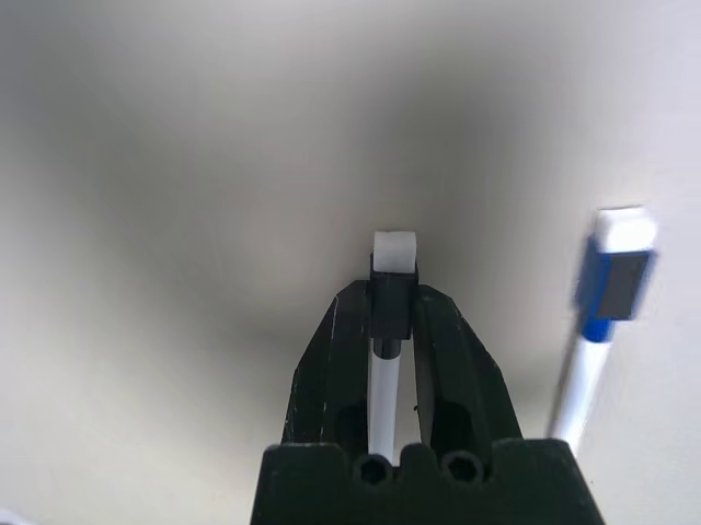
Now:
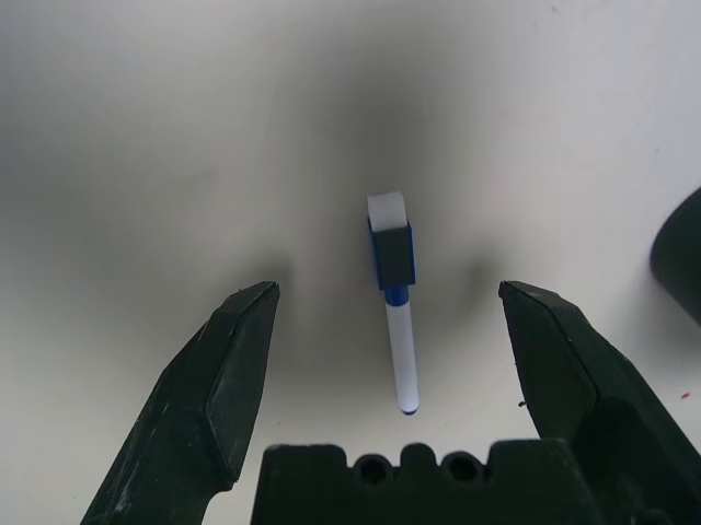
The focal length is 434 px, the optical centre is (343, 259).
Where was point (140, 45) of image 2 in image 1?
[445, 53]
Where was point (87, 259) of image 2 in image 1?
[309, 262]
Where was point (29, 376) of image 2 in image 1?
[211, 369]
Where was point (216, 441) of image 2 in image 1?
on the gripper
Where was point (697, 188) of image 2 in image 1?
out of view
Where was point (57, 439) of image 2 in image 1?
[214, 431]
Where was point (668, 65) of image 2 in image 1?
out of view
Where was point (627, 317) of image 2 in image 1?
out of view
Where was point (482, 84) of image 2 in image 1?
out of view
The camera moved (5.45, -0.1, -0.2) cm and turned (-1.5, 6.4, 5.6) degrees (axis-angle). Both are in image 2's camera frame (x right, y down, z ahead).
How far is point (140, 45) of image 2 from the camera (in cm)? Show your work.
Match in image 1: (445, 53)
Lens distortion: small
With the camera's turn undone = (445, 53) rotated by (1.5, -6.4, -5.6) degrees = (375, 36)
Disparity in x = 375 - 140 = 235 px
Pixels from centre = 375 - 343 = 32 px
Depth = (focal length × move right - pixels from centre × move ahead) / disparity = (434 × 5.45 - 32 × (-0.2)) / 235 = (2365.3 - (-6.4)) / 235 = 2371.7 / 235 = 10.1 cm
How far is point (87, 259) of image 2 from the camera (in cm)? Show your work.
Match in image 1: (309, 262)
Lens distortion: small
With the camera's turn undone = (309, 262) rotated by (1.5, -6.4, -5.6) degrees = (260, 256)
Disparity in x = 260 - 87 = 173 px
Pixels from centre = 260 - 343 = -83 px
Depth = (focal length × move right - pixels from centre × move ahead) / disparity = (434 × 5.45 - (-83) × (-0.2)) / 173 = (2365.3 - 16.6) / 173 = 2348.7 / 173 = 13.6 cm
